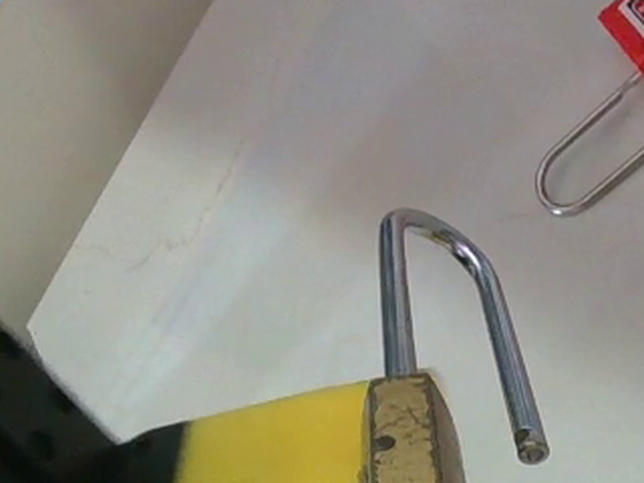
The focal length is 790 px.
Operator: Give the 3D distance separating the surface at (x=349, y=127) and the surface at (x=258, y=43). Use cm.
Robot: Approximately 17.8 centimeters.
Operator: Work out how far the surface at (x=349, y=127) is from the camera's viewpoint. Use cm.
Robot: Approximately 45.1 centimeters.
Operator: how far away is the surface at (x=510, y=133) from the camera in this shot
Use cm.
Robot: Approximately 34.6 centimeters.
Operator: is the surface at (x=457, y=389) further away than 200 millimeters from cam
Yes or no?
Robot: Yes.
